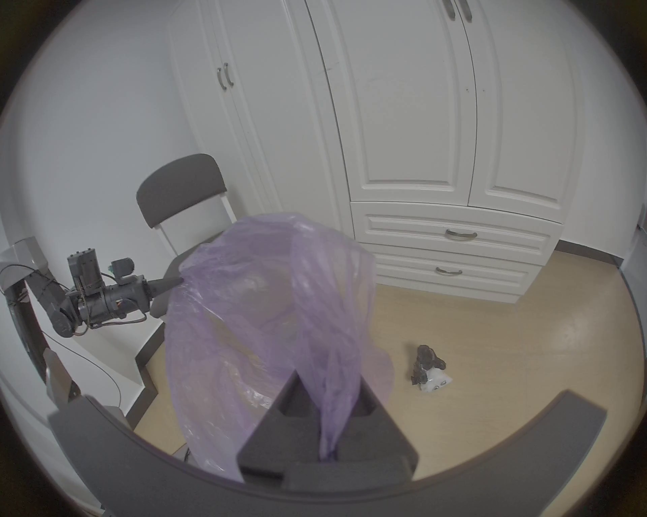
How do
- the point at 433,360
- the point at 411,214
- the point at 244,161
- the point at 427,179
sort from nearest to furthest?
1. the point at 433,360
2. the point at 427,179
3. the point at 411,214
4. the point at 244,161

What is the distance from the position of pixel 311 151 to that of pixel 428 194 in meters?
0.414

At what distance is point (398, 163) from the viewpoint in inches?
18.26

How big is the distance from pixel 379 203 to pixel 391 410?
27.65 inches

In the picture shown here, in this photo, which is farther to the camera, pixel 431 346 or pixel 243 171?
pixel 243 171

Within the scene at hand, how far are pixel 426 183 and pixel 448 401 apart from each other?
0.714 metres

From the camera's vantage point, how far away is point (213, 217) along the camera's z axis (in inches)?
43.27

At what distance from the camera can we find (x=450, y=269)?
612 mm

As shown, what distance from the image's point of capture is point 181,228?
2.980 ft

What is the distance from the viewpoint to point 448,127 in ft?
1.093

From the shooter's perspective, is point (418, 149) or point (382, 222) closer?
point (418, 149)

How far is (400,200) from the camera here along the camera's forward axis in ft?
1.764

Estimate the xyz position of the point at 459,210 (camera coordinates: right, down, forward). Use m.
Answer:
(0.430, -0.154, 0.455)

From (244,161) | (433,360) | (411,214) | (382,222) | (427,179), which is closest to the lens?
(433,360)

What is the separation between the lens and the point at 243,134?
594 millimetres

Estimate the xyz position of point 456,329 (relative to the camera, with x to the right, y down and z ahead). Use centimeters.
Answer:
(54.4, 29.0, 57.9)

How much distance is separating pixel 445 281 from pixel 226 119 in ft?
3.869

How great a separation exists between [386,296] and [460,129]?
0.710 metres

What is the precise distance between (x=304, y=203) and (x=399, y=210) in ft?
1.259

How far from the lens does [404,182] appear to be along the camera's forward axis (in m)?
0.498

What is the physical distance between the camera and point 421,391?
0.456 metres

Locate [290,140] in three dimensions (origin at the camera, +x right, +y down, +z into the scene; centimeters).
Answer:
(-11.9, -42.6, 54.9)

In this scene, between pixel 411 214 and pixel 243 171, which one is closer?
pixel 411 214
